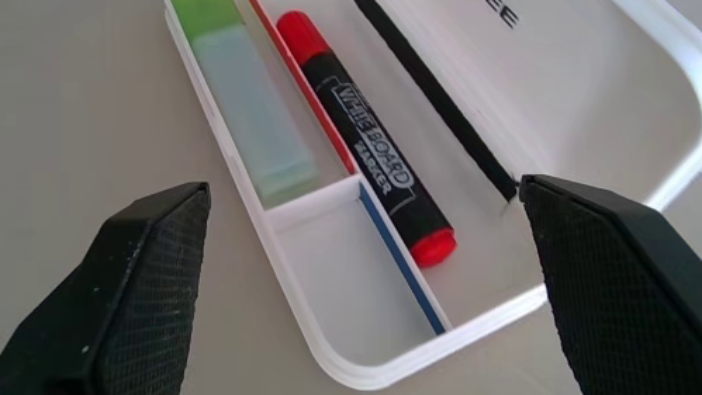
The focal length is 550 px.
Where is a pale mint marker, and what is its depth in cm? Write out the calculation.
Position in the image: (279, 162)
Edge pixels: (217, 101), (269, 76)
Apparent size = √((269 − 217)² + (101 − 76)²) = 58 px
True size ≈ 2.3 cm
Distance = focal length × true size ÷ apparent size = 550 × 2.3 ÷ 58 = 21.8 cm
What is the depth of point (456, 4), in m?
0.197
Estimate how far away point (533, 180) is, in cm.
10.6
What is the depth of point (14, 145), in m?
0.226
